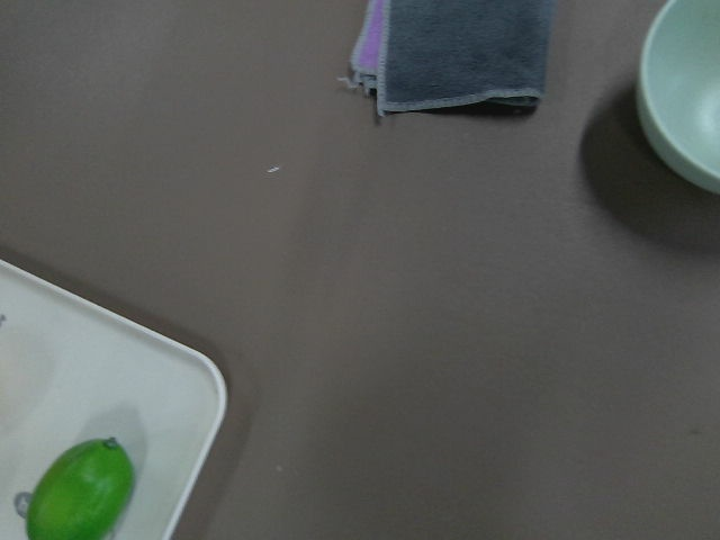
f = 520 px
1. Camera distance of the point at (168, 27)? I need it in cm. Answer in JSON.
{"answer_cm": 40.6}
2. Could you estimate how far the point at (138, 231) is from the camera? I need it in cm. Answer in JSON.
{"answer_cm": 37.5}
3. Depth reading at the point at (417, 259)? I need it in cm. Answer in JSON.
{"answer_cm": 33.4}
4. The point at (596, 259) closer than 68 centimeters to the lens? Answer in JSON.
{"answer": true}
5. Give me the depth of the point at (635, 65). I need it in cm. Answer in JSON.
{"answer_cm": 33.2}
6. How far does the point at (417, 259) sit from the point at (596, 259)? I need it in cm. Answer in JSON.
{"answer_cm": 10.7}
7. If you measured straight from the point at (168, 27) to the point at (277, 420) with a ruler, what would you get? I need it in cm. Answer in JSON.
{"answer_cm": 31.0}
